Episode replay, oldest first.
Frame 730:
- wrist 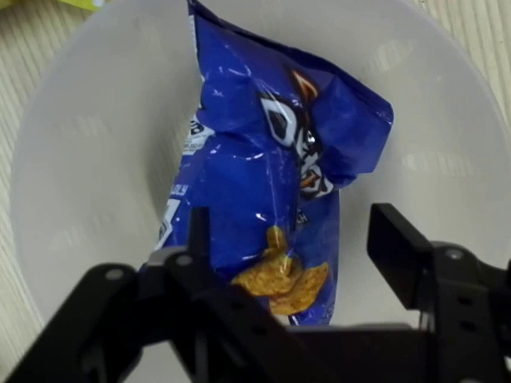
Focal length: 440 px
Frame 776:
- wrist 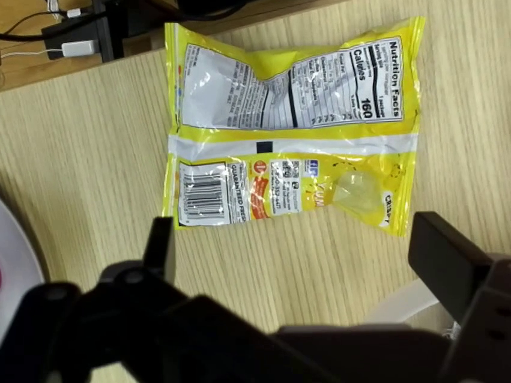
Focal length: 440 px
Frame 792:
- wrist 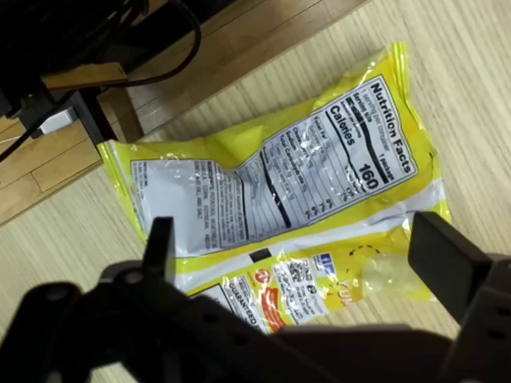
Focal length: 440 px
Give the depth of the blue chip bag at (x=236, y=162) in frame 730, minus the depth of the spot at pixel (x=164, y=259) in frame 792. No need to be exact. 4 cm
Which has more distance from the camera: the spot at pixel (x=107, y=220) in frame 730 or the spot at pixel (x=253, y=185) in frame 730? the spot at pixel (x=107, y=220) in frame 730
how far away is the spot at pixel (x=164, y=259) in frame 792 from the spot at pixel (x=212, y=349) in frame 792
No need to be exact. 5 cm
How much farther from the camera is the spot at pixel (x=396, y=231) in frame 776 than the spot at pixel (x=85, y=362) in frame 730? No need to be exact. 20 cm
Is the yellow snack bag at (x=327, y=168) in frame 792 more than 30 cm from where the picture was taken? no
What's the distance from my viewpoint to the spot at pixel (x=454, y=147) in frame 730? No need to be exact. 21 cm
